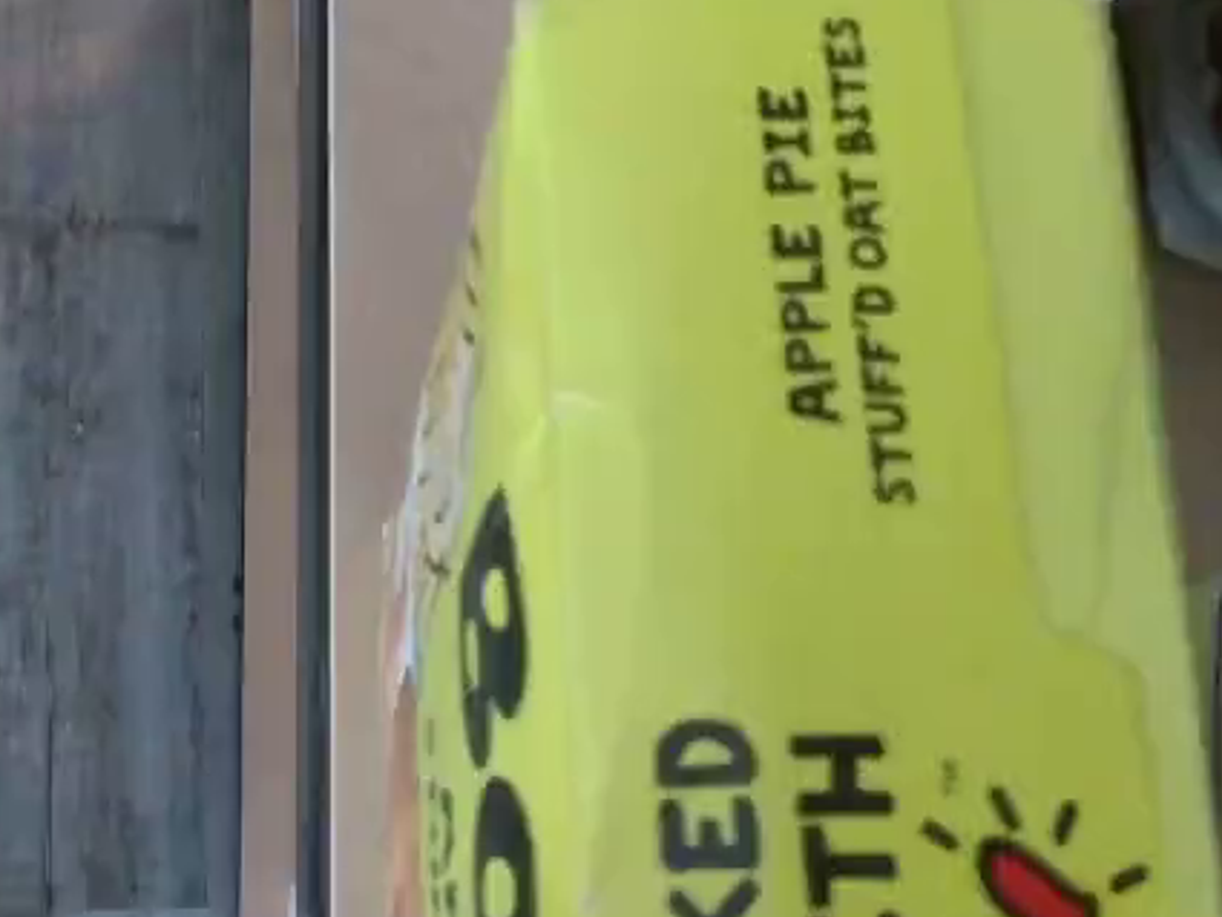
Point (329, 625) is 0.0 in above the table.
